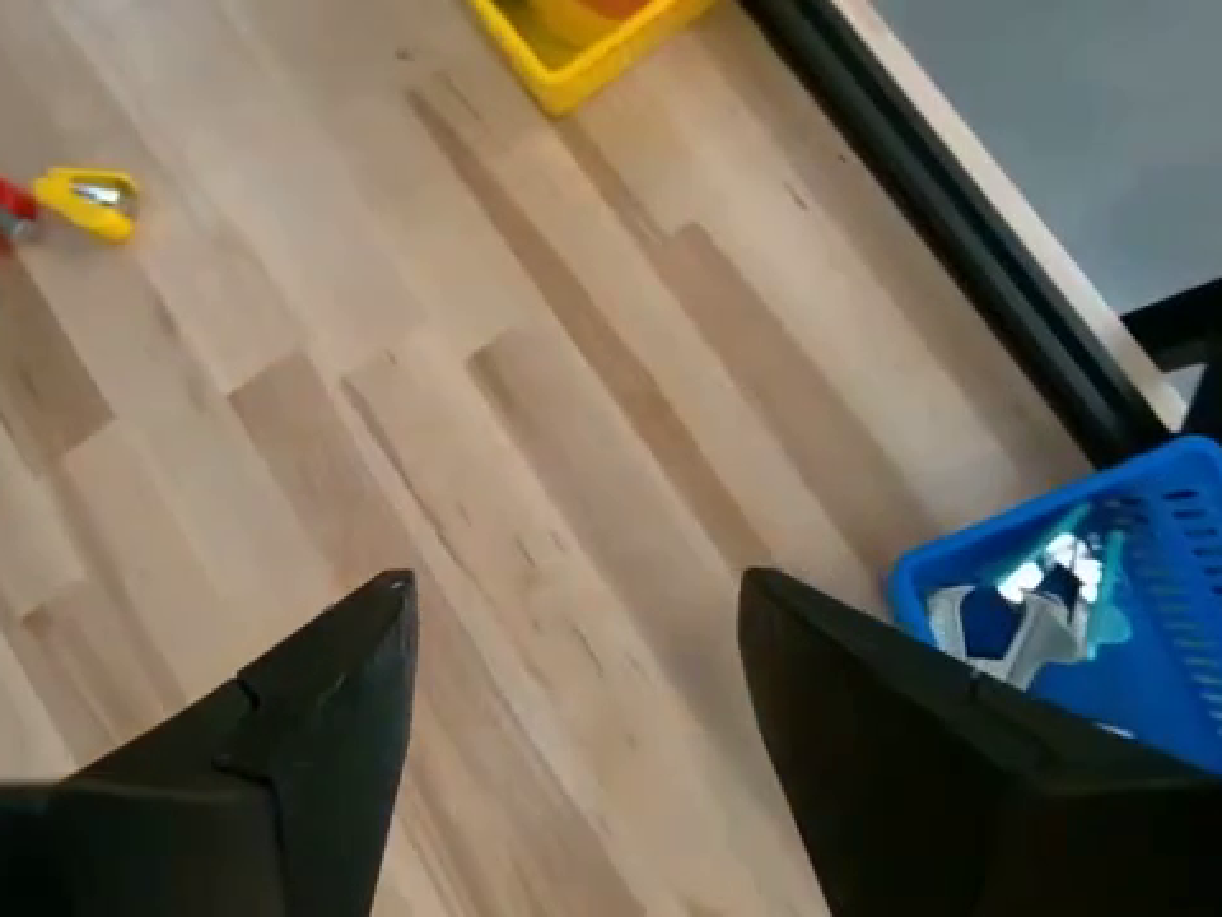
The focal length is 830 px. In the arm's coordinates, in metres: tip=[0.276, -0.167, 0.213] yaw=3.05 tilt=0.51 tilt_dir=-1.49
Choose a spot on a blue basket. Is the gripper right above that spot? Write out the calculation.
Blue basket: pixel (1200, 686)
Where the gripper would land: (595, 584)
Offset right in the image ≈ 0.222 m
Offset up in the image ≈ -0.038 m
Image right, in the arm's axes = (cos(yaw), sin(yaw)) = (cos(3.05), sin(3.05)) = (-0.996, 0.091)
Image up, in the arm's axes = (-sin(yaw), cos(yaw)) = (-0.091, -0.996)
Move = offset right · image right + offset up · image up = 0.222 · (-0.996, 0.091) + (-0.038) · (-0.091, -0.996) = (-0.218, 0.058) m
Goal = tip + move = (0.276, -0.167) + (-0.218, 0.058) = (0.058, -0.109) m
Length of the move = √((-0.218)² + 0.058²) = 0.226 m
Lined up (within 0.02 m)? 0.226 ≥ 0.02, so no
